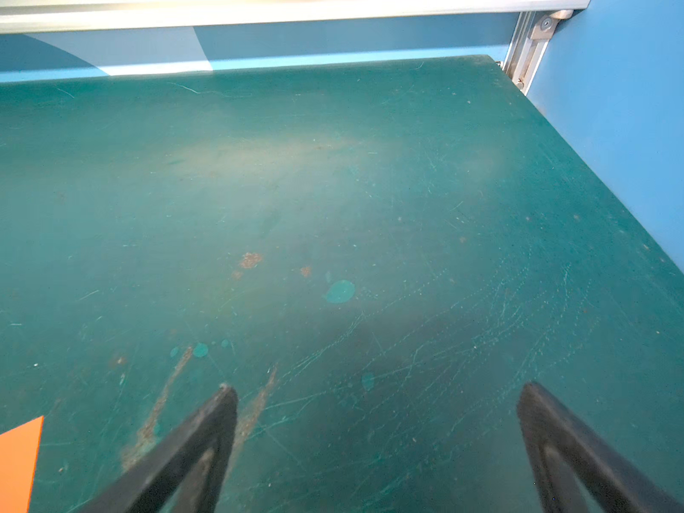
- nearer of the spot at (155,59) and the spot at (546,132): the spot at (546,132)
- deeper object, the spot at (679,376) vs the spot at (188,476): the spot at (679,376)
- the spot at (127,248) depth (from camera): 8.7 inches
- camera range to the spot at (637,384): 5.7 inches
